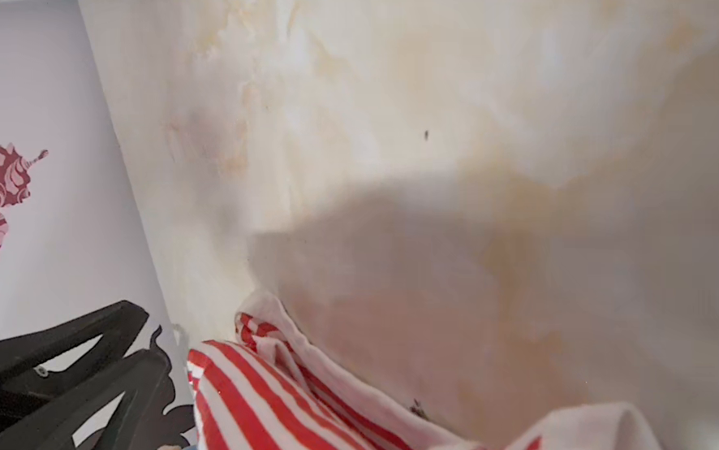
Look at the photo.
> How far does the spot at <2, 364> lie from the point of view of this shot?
235 millimeters.
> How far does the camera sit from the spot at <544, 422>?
99 millimeters.
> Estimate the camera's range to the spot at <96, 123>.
675 millimeters.
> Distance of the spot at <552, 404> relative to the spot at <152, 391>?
192 millimeters.
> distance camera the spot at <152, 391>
242 millimeters.
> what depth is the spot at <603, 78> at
82 millimeters.
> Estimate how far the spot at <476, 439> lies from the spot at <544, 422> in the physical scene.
40 millimeters.
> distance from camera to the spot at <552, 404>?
108 millimeters.
